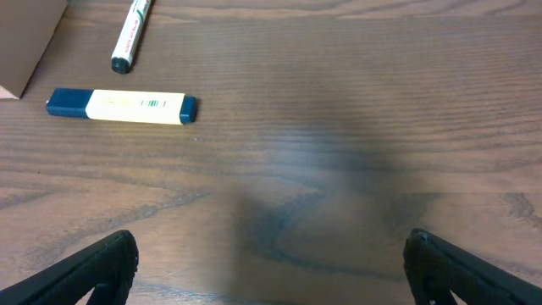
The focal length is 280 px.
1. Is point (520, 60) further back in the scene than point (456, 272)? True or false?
True.
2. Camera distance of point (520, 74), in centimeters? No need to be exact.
23 cm.
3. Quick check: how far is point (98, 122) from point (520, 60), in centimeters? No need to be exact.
37 cm.
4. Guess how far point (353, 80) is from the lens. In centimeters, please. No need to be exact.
24 cm.
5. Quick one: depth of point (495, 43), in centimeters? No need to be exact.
25 cm.
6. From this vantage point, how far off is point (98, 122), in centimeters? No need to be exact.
22 cm.
